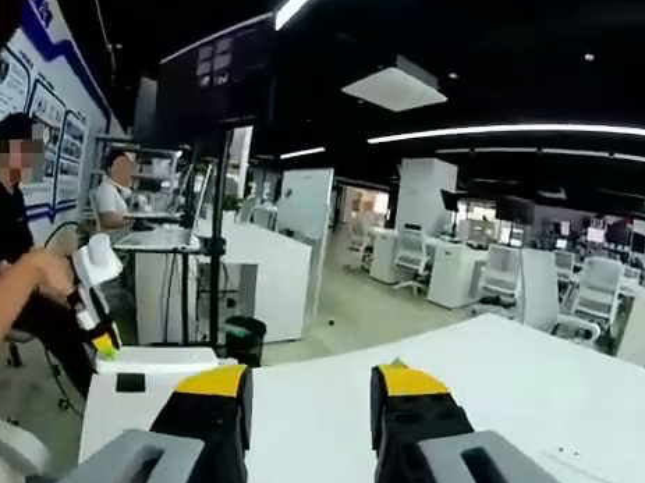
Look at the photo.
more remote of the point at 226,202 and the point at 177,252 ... The point at 226,202.
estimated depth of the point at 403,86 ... 2.8 m.
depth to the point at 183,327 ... 1.5 m.
